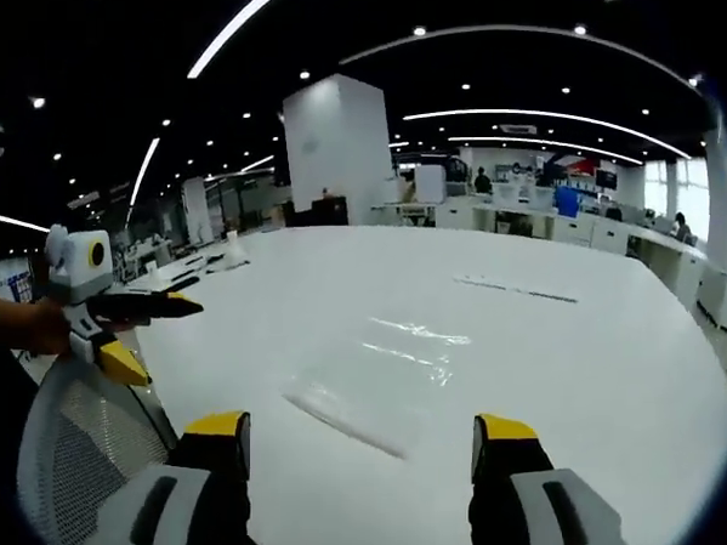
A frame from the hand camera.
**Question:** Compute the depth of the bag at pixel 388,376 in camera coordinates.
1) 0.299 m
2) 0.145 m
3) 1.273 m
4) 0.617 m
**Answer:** 1)

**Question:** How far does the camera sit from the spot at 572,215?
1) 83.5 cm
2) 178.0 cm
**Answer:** 2)

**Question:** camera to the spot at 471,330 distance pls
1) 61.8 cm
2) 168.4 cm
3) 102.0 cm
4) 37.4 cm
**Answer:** 4)

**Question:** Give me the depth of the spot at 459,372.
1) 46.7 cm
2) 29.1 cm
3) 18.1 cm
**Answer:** 2)

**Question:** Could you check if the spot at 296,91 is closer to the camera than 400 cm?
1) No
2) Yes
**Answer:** 2)

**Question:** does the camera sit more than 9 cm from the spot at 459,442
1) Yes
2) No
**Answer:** 1)

